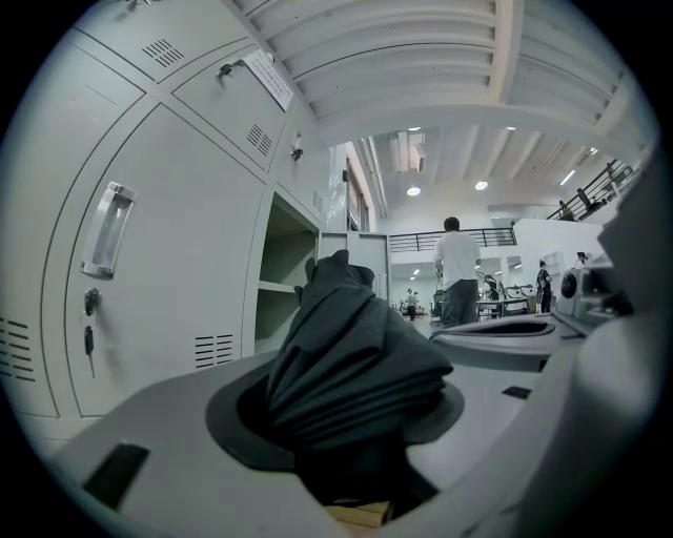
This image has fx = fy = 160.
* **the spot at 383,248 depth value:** 548 mm
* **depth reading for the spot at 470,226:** 4608 mm
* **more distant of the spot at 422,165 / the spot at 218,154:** the spot at 422,165
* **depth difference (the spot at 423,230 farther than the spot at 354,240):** 4693 mm
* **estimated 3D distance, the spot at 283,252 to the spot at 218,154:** 483 mm
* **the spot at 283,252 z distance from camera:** 665 mm
